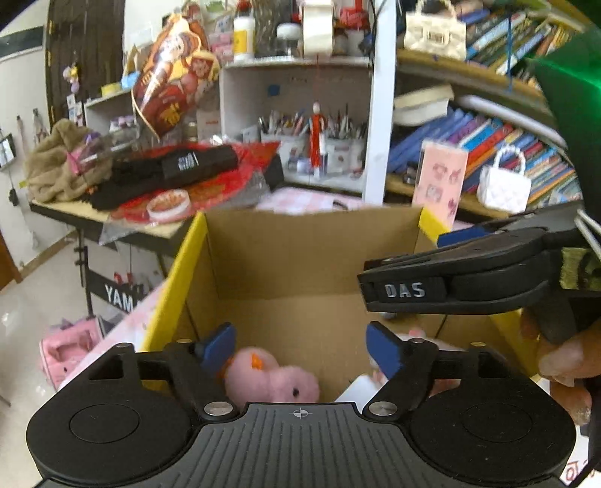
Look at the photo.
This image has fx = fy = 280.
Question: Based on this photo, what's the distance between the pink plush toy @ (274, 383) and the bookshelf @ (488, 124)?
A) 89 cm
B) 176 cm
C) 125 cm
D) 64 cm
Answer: D)

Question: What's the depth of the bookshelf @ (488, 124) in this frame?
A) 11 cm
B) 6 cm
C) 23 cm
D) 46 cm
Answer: D)

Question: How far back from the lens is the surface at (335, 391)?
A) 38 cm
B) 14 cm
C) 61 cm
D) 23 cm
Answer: D)

